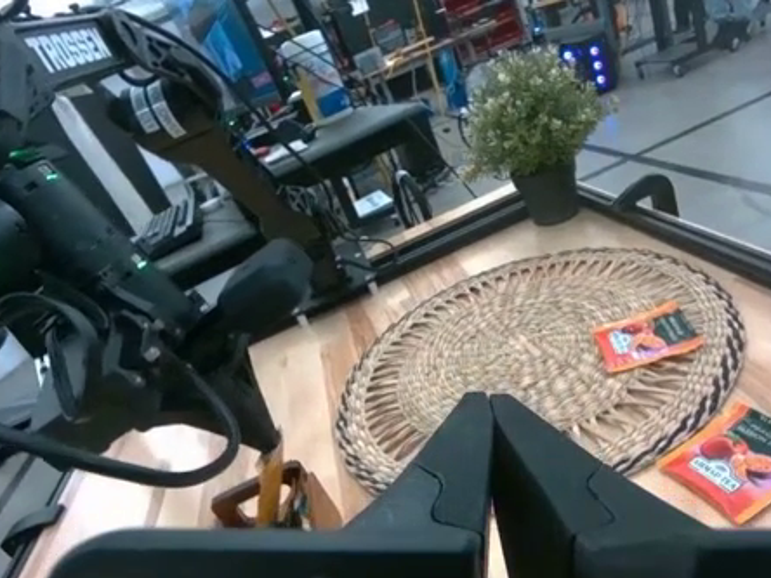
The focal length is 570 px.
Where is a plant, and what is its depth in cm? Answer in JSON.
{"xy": [539, 111], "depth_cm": 65.6}
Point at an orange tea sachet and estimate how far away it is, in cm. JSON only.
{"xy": [751, 457], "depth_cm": 34.9}
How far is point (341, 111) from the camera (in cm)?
147.2
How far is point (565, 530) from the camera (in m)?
0.062
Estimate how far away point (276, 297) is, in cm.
29.4
